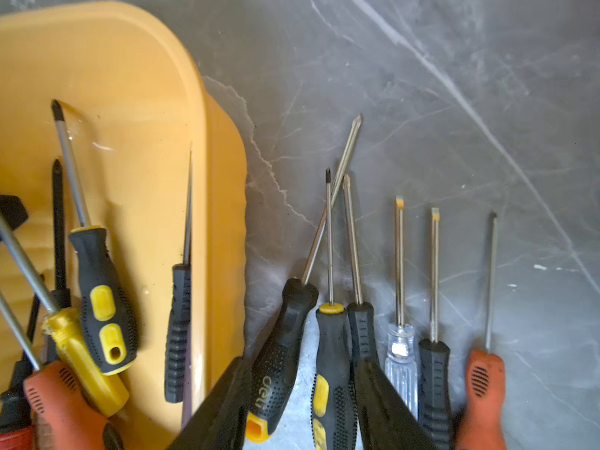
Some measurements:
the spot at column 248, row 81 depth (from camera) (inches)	6.4
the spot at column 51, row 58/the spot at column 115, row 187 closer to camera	spot at column 51, row 58
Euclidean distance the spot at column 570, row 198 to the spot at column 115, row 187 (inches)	10.9
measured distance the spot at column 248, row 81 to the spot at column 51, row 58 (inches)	3.8
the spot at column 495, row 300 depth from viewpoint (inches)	5.8
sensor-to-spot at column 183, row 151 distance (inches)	6.5
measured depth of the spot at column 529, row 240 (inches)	5.8
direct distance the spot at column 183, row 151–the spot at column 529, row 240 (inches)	8.4
